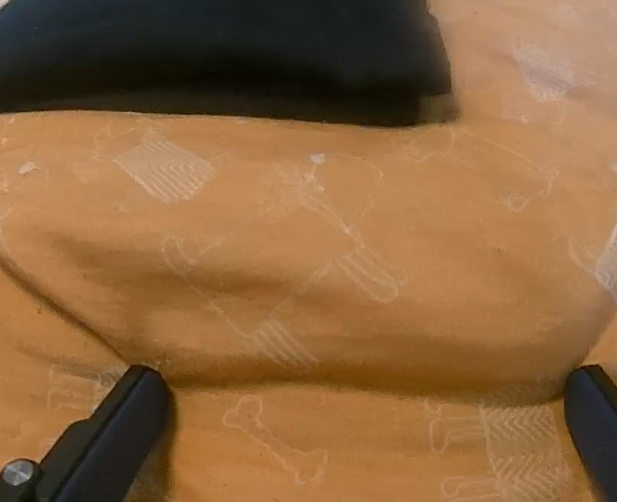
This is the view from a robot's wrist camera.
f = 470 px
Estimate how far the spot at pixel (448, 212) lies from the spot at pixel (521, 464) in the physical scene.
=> 0.073 meters.
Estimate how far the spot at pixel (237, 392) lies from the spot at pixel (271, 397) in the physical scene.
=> 0.009 meters.
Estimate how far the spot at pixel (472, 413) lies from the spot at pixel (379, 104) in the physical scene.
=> 0.113 meters.
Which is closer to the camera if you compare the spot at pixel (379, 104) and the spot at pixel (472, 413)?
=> The spot at pixel (472, 413).
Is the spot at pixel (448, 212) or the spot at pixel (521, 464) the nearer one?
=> The spot at pixel (521, 464).
